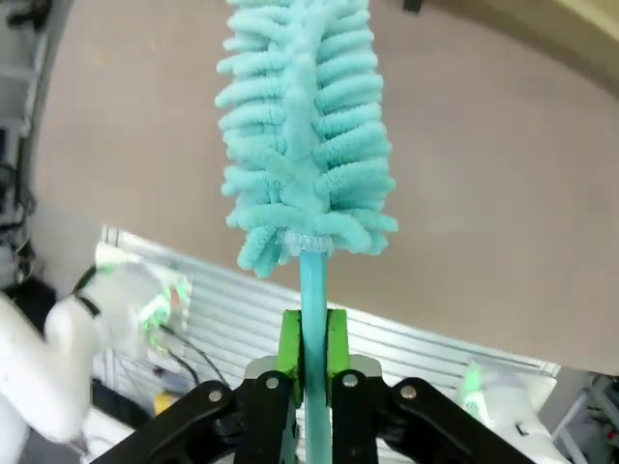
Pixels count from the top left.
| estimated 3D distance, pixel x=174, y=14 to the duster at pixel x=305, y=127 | 48.9 centimetres |
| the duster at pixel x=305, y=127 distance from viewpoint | 10.6 centimetres |
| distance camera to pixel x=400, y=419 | 8.7 centimetres |
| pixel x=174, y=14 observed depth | 42.9 centimetres |
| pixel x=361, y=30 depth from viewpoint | 11.0 centimetres |
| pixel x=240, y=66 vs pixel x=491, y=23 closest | pixel x=240, y=66 |
